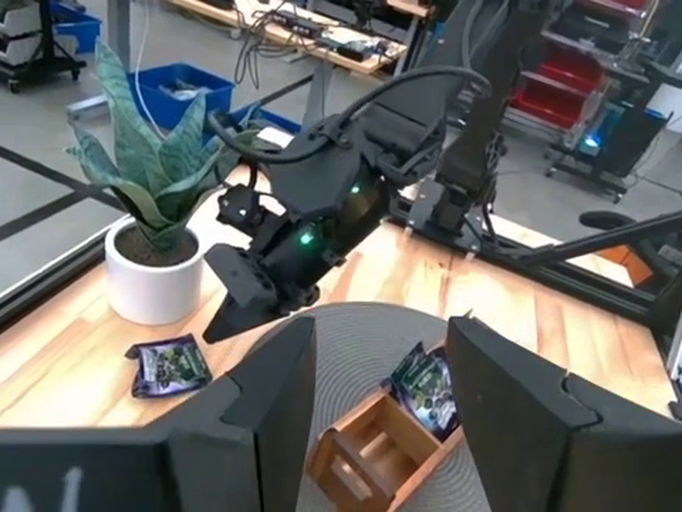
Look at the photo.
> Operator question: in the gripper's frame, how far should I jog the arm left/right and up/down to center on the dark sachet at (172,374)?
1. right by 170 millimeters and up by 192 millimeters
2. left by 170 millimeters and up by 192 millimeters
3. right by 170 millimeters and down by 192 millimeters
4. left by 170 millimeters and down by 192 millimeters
4. left by 170 millimeters and down by 192 millimeters
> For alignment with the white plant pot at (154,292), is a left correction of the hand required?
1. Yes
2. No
1. Yes
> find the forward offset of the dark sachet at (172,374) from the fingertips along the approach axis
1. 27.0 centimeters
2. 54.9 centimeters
1. 27.0 centimeters
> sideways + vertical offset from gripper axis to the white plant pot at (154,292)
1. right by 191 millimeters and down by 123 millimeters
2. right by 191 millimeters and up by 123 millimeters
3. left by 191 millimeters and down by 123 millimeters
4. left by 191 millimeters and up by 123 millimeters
3. left by 191 millimeters and down by 123 millimeters
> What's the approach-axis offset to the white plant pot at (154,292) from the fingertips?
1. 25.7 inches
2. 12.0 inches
2. 12.0 inches
